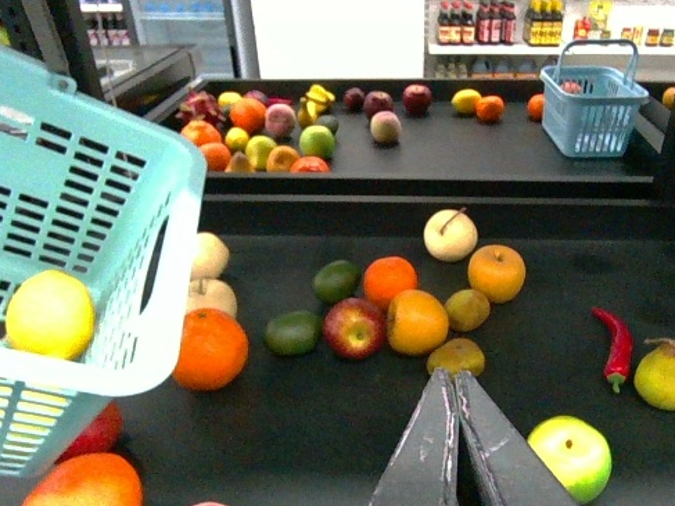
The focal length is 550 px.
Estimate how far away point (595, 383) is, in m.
0.687
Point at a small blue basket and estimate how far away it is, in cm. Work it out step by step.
Position in the image: (595, 108)
Edges: (545, 101), (648, 98)
Span in pixels = √((648 - 545)² + (101 - 98)²) = 103 px
Actual span ≈ 25.1 cm
Depth = focal length × actual span / span in pixels = 550 × 25.1 / 103 = 134.0 cm
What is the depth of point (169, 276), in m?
0.388
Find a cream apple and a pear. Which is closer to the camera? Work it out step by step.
Cream apple: pixel (451, 236), depth ≈ 90.4 cm
Pear: pixel (668, 376), depth ≈ 62.6 cm
Depths: 62.6 < 90.4
Closer to the camera: pear
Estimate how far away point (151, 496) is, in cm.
55.1
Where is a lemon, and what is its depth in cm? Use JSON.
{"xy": [50, 313], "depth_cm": 48.7}
